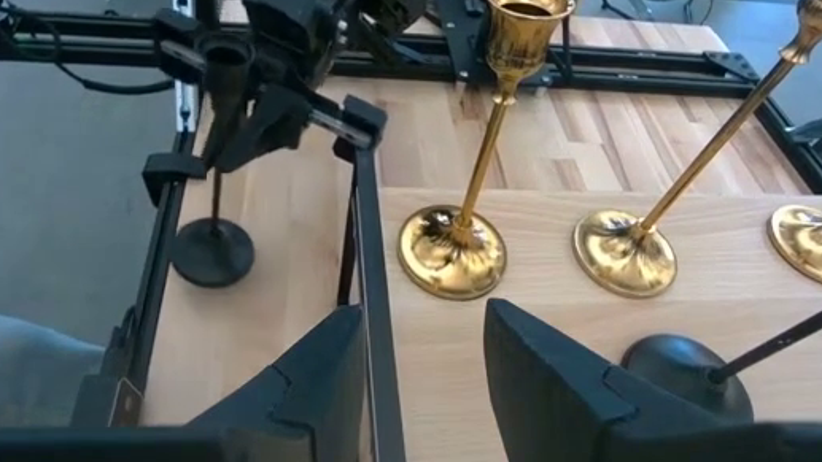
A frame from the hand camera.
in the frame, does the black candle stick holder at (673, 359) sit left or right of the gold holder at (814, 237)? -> left
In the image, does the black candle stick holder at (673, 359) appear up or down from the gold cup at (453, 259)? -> down
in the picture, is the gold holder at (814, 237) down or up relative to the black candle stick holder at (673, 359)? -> up
